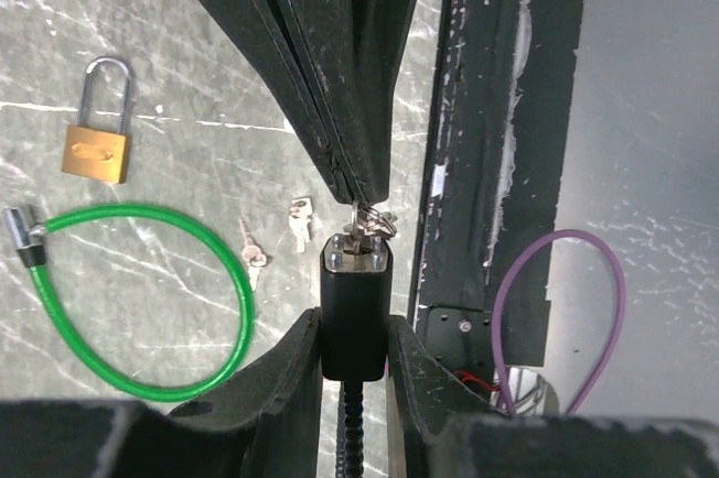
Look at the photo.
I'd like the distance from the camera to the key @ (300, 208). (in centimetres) 45.2 centimetres
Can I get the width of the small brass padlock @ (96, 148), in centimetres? 5.0 centimetres
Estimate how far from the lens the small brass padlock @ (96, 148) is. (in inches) 17.3 inches
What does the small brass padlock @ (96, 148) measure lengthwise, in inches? 4.6 inches
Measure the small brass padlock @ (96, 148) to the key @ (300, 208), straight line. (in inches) 7.8 inches
